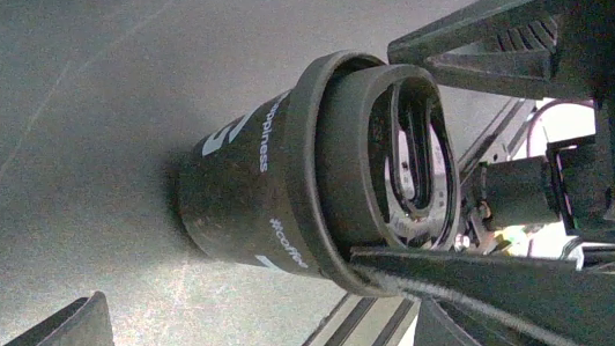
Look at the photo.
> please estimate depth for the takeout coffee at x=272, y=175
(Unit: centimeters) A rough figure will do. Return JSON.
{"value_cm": 15}
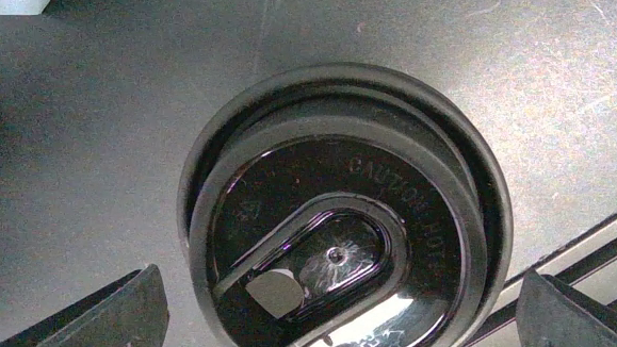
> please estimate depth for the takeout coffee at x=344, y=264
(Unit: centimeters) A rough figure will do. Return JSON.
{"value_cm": 10}
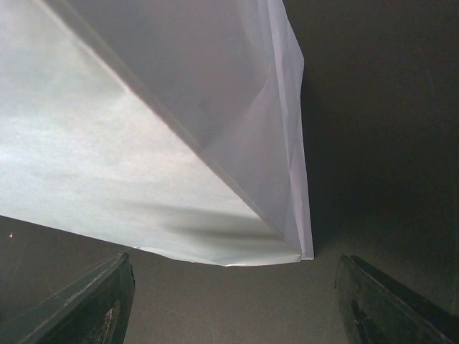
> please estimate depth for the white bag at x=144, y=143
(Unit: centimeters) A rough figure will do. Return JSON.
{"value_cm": 4}
